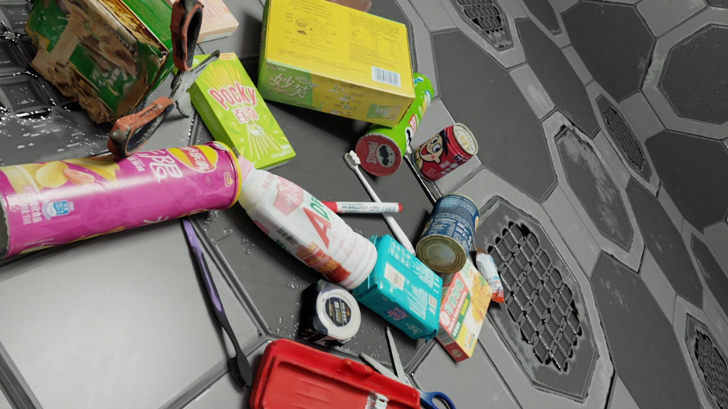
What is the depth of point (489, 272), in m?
0.85
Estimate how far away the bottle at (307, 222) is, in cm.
59.4
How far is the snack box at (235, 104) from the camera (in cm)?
63.2
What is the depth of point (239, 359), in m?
0.51
